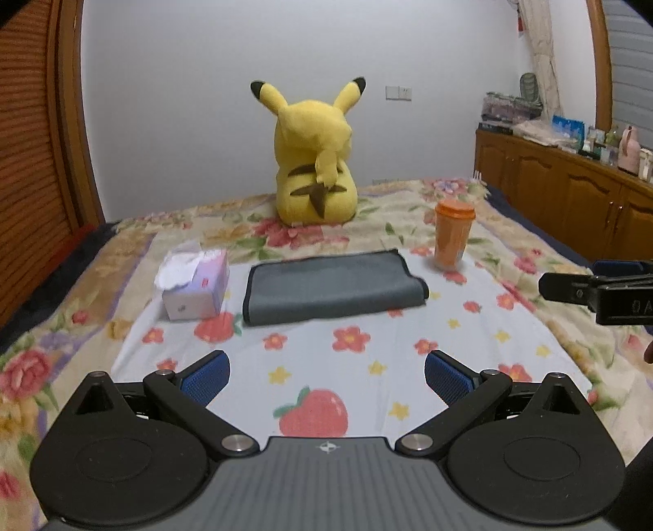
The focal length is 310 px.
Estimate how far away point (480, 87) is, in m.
1.536
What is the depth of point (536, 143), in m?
1.212
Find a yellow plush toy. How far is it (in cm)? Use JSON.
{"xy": [316, 188], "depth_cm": 74.4}
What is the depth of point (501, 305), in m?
0.472
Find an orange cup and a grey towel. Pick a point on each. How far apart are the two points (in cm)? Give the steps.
Orange cup: pixel (454, 216), depth ≈ 50.8 cm
Grey towel: pixel (368, 282), depth ≈ 52.1 cm
Gap across the image ≈ 19.8 cm
Depth gap = 52.1 - 50.8 = 1.3 cm
Straight-line distance = √(gap across the image² + depth gap²) = √(19.8² + 1.3²) = 19.8 cm
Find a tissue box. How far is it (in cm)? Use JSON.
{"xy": [198, 299], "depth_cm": 44.2}
